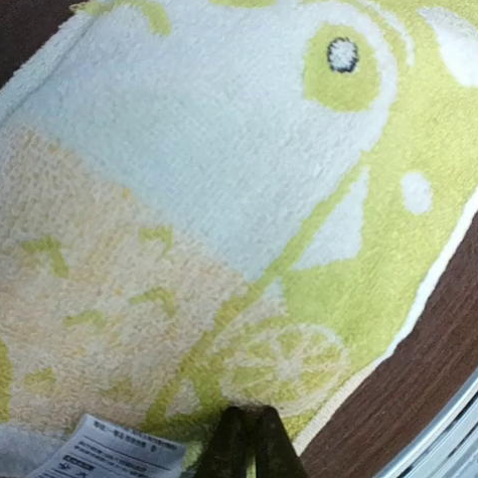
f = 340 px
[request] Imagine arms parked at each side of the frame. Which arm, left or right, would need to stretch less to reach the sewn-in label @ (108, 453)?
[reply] Left.
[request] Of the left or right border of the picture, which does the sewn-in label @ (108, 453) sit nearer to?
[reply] Left.
